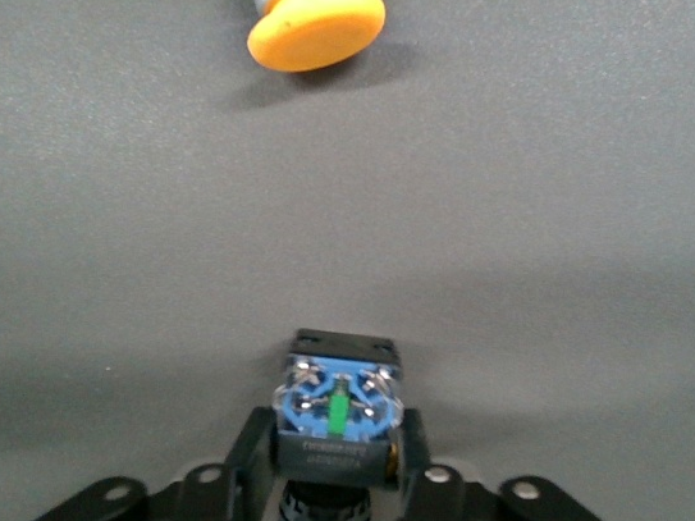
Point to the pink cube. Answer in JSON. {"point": null}
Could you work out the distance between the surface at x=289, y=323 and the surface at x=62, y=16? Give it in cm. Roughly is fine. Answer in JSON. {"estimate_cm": 12}
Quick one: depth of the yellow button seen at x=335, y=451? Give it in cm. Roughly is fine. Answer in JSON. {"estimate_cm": 14}
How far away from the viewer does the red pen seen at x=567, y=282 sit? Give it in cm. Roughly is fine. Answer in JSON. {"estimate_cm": null}
